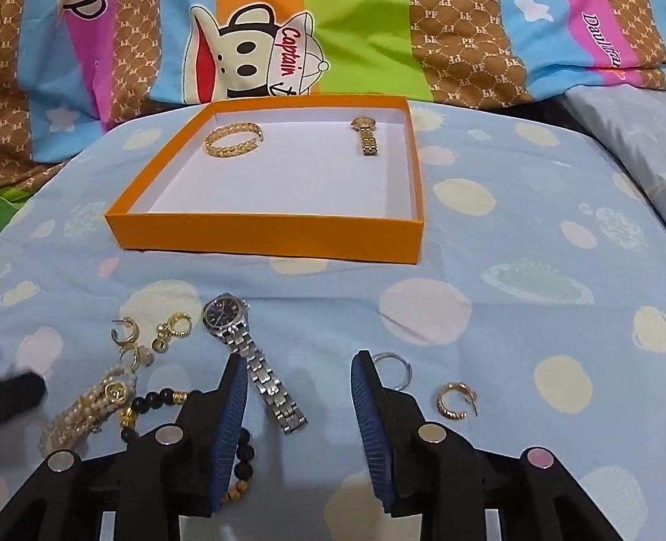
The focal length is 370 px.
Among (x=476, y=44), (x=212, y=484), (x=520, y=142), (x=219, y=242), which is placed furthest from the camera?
(x=476, y=44)

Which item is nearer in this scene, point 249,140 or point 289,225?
point 289,225

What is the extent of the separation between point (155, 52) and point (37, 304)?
0.48 m

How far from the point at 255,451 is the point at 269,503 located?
25 millimetres

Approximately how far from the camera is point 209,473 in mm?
67

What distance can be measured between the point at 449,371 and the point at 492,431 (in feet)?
0.12

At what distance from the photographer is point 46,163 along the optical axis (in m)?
0.49

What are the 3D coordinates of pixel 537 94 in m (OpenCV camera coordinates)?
(0.271, -0.226, 0.385)

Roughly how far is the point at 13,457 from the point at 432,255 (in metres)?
0.28

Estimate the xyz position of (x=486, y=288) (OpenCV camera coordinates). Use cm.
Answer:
(8.8, 1.0, 19.9)

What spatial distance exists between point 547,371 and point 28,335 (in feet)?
1.06

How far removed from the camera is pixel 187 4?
411mm

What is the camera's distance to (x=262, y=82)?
0.46 meters

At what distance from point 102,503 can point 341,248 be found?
6.94 inches

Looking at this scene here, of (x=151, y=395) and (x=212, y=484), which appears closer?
(x=212, y=484)

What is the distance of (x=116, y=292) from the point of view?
0.701 ft

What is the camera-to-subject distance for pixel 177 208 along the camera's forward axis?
270 millimetres

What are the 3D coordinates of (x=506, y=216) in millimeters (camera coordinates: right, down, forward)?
(125, -38, 243)

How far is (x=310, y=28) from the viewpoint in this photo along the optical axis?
1.442 feet

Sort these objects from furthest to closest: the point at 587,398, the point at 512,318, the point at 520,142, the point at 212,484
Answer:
the point at 520,142 → the point at 512,318 → the point at 587,398 → the point at 212,484

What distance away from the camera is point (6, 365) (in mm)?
172

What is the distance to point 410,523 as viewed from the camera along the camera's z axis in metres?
0.12

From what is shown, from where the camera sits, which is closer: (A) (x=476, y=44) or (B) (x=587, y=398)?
(B) (x=587, y=398)
